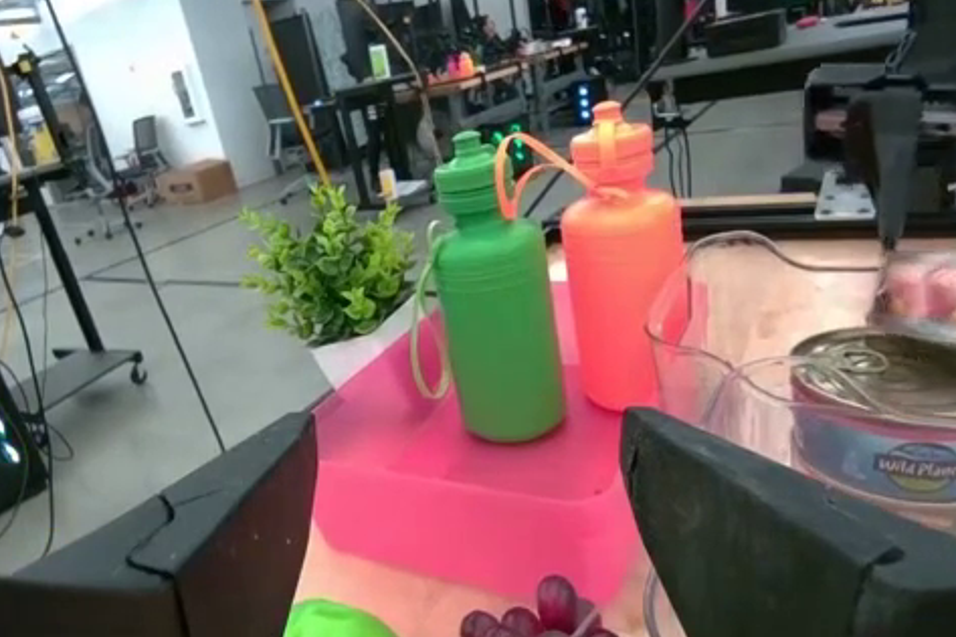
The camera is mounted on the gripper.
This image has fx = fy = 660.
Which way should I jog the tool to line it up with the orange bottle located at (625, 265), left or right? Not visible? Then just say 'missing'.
Right.
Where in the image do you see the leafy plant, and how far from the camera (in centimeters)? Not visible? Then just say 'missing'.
(330, 267), 44.6 cm
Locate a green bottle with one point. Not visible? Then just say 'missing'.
(500, 294)
